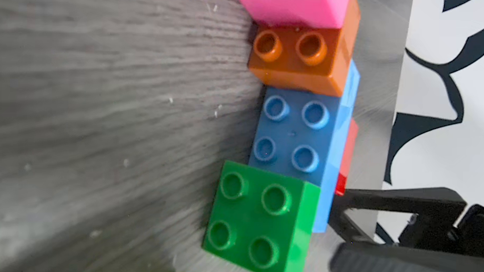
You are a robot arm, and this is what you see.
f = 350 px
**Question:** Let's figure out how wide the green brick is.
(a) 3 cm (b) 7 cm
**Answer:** a

